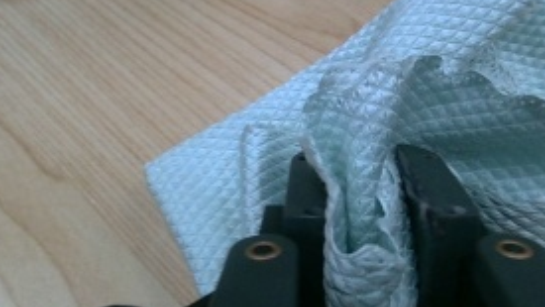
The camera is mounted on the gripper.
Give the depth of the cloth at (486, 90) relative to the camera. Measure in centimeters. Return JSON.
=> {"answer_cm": 8.5}
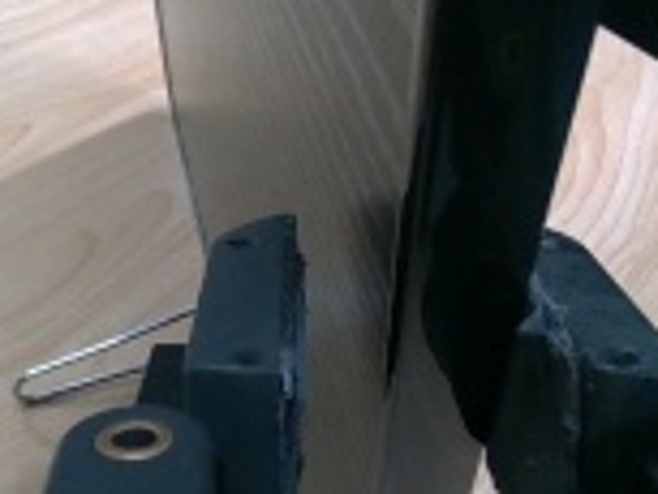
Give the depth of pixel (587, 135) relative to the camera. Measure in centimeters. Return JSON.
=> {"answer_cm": 52.5}
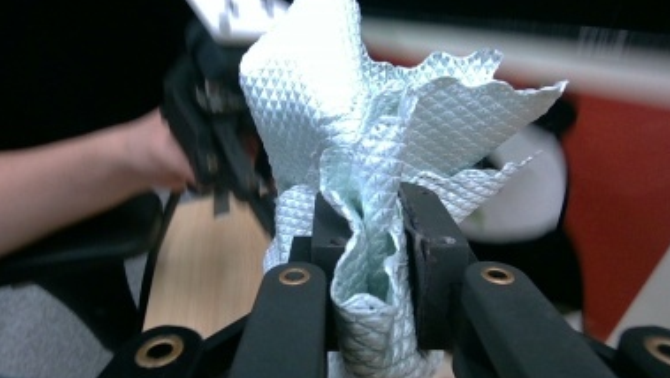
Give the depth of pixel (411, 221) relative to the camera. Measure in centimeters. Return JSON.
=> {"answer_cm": 8.6}
